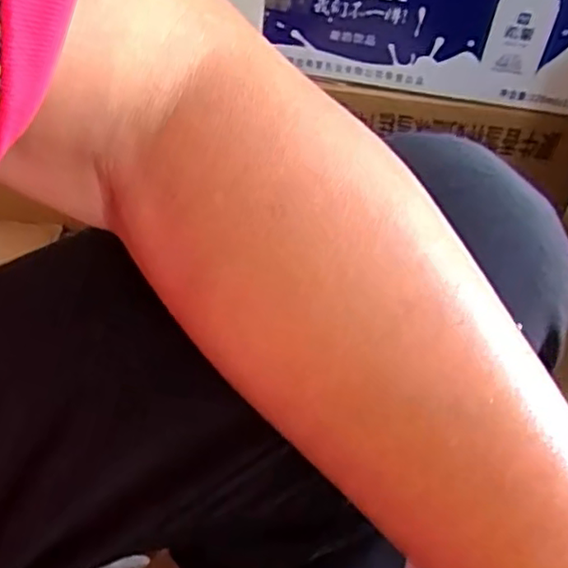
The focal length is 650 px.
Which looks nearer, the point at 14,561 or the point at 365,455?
the point at 365,455

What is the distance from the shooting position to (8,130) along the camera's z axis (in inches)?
5.80

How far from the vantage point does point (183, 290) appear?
0.17m

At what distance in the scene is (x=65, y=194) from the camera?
0.598 ft

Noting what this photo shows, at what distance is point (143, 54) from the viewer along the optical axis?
0.15 m

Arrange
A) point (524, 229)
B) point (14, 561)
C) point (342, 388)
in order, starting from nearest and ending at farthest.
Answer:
1. point (342, 388)
2. point (524, 229)
3. point (14, 561)

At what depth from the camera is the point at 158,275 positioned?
0.17 metres

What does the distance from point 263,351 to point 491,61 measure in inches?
20.44

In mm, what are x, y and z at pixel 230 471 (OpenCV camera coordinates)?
(-19, 64, 219)

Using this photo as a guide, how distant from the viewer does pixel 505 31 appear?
1.868 feet

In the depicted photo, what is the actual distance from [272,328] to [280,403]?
2.0 centimetres

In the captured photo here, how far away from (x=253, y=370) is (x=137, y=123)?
0.07 meters

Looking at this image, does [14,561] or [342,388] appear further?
[14,561]

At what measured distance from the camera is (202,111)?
6.25 inches

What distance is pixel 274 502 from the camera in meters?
0.23

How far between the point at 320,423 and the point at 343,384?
0.038 ft

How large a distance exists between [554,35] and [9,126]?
1.759ft

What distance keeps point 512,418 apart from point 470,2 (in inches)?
19.66

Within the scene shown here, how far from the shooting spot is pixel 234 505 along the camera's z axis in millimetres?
231

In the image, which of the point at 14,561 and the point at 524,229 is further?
the point at 14,561

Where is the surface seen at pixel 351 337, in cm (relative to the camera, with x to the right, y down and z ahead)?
(1.5, 1.2, 14.7)

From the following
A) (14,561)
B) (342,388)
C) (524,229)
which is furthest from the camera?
(14,561)

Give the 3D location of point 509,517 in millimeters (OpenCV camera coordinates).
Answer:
(46, 48, 136)
